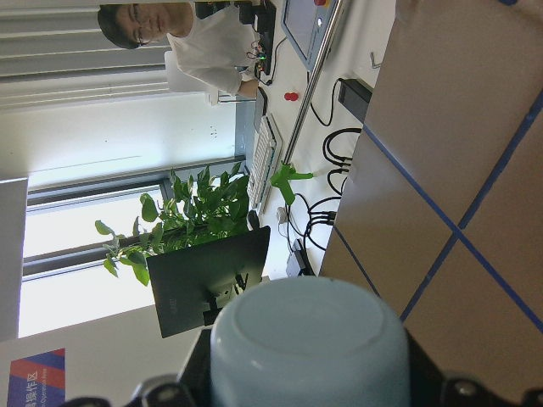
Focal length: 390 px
| point x=443, y=35 or point x=50, y=386 farther away | point x=50, y=386 |
| point x=186, y=47 depth value | 145.8cm |
| farther target (point x=344, y=16, point x=262, y=345) | point x=344, y=16 |
| point x=478, y=17 depth value | 40.6cm |
| camera-to-point x=466, y=45 distance | 42.8cm |
| d(point x=50, y=386, point x=262, y=345) | 263.7cm |
